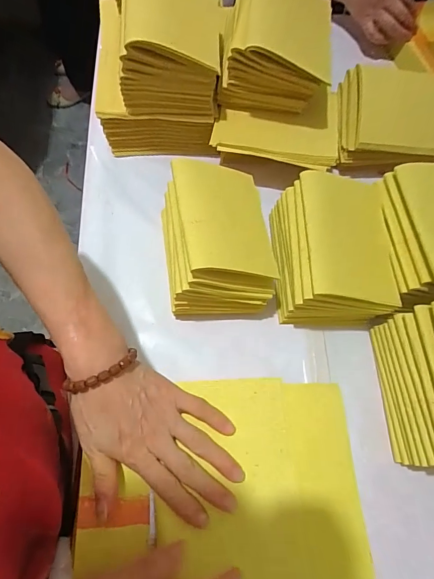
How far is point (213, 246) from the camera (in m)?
0.398
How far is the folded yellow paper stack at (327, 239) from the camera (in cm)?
47.1
